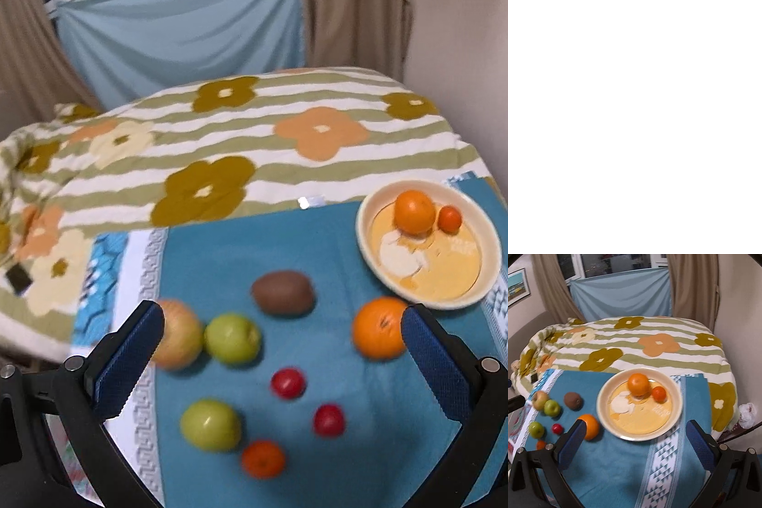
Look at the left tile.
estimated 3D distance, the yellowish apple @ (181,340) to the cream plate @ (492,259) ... 368 mm
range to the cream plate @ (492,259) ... 286 mm
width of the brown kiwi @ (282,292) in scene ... 68 mm
